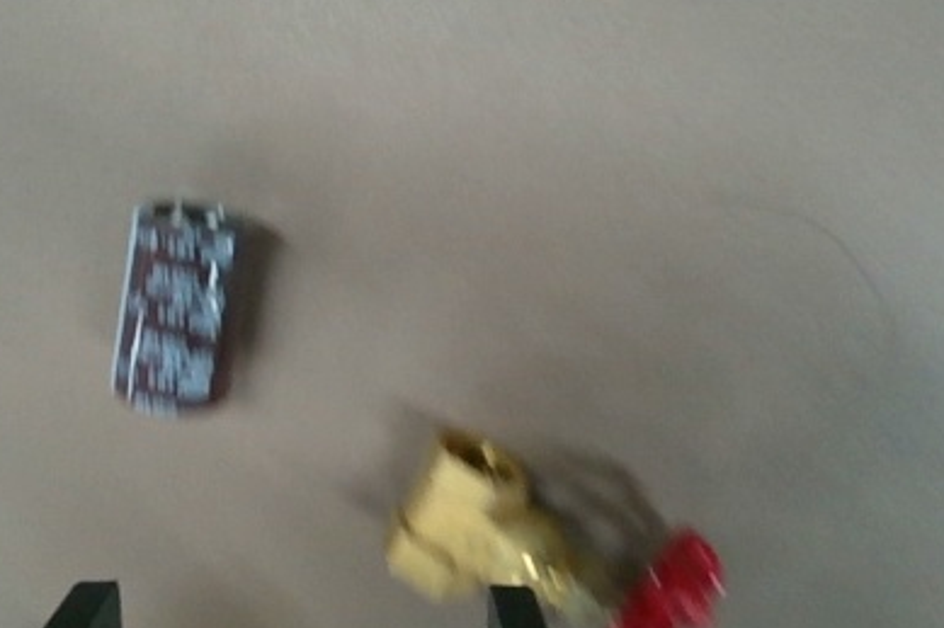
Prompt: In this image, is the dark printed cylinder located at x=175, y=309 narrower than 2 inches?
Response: yes

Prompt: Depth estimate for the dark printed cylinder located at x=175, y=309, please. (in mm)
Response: 221 millimeters

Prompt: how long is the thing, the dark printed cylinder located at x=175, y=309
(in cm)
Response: 5.0 centimeters

